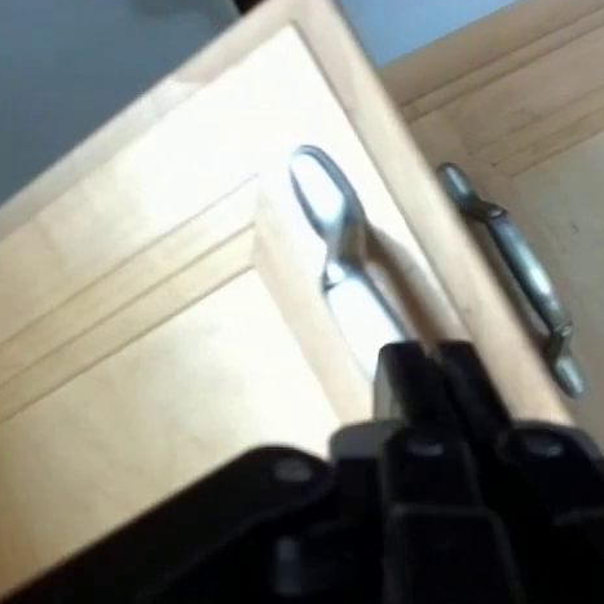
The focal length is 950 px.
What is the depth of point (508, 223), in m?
0.443
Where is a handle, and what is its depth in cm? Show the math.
Location: (486, 212)
Opposite edges: (462, 169), (587, 390)
Size in the image = √((587 - 462)² + (390 - 169)²) = 254 px
Physical size ≈ 12.7 cm
Distance = focal length × physical size / size in the image = 950 × 12.7 / 254 = 47.5 cm
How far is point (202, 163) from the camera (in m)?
0.249
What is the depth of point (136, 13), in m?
0.823
